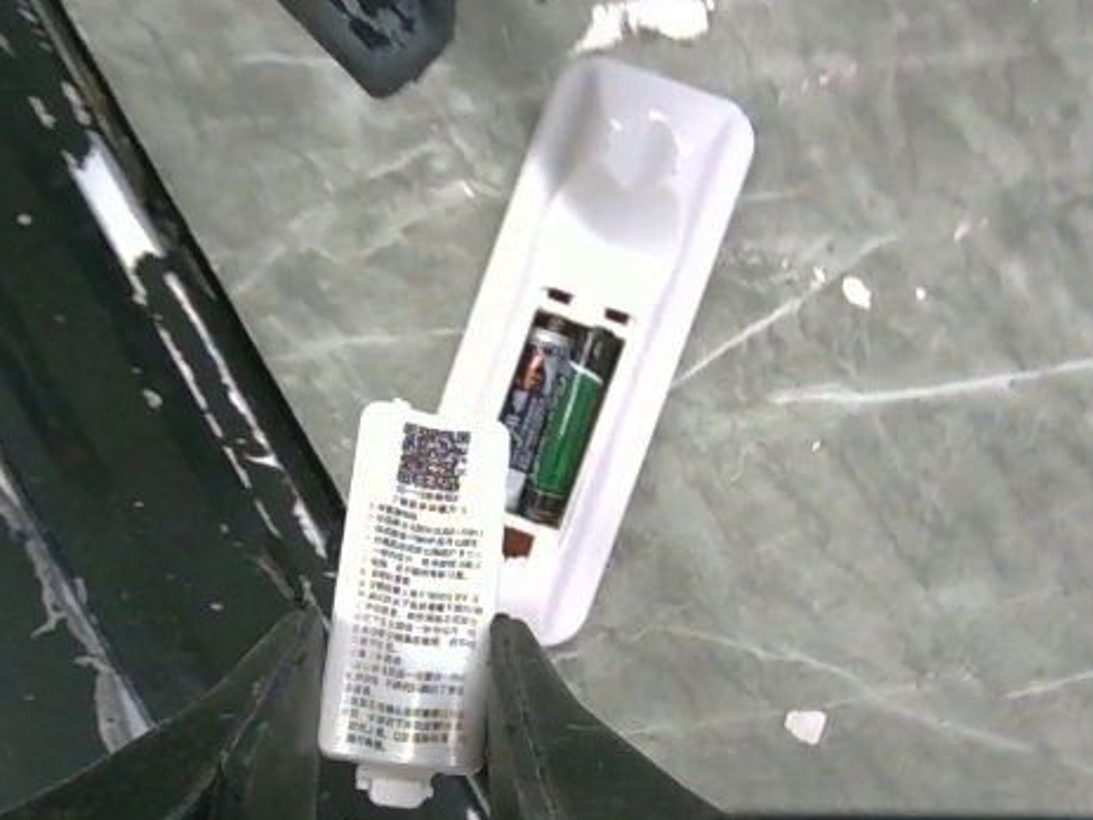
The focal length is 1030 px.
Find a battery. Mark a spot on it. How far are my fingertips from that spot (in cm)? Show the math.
Where the fingertips would meet: pixel (405, 635), depth ≈ 14.9 cm
Battery: pixel (597, 352), depth ≈ 22.9 cm
Forward = object depth - fingertip depth = 22.9 - 14.9 = 8.0 cm
Right of the fingertips ≈ 4.0 cm
Down from the fingertips ≈ -5.3 cm
Total distance = √(forward² + right² + down²) = √(8.0² + 4.0² + (-5.3)²) = 10.4 cm
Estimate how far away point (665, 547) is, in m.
0.251
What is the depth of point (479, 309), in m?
0.235
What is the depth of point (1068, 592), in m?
0.249
